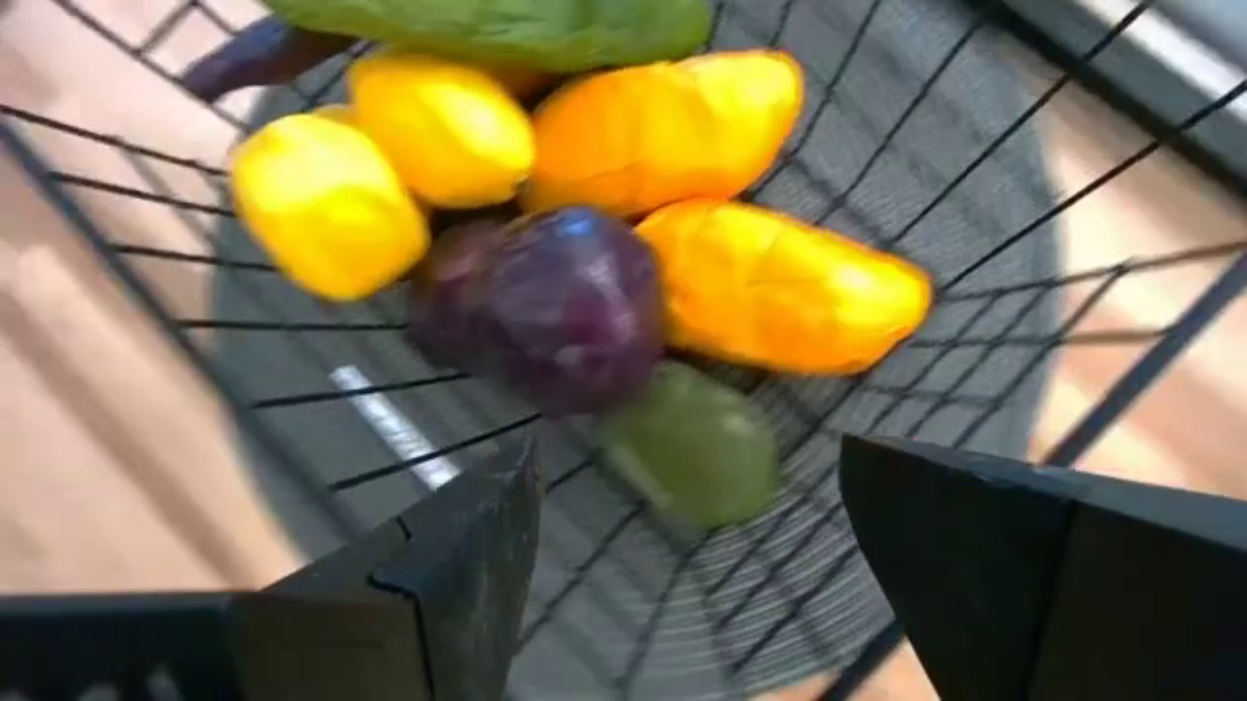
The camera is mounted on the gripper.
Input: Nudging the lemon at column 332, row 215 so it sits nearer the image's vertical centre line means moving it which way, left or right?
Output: Right.
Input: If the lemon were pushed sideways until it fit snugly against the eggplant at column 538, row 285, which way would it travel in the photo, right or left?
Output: Right.
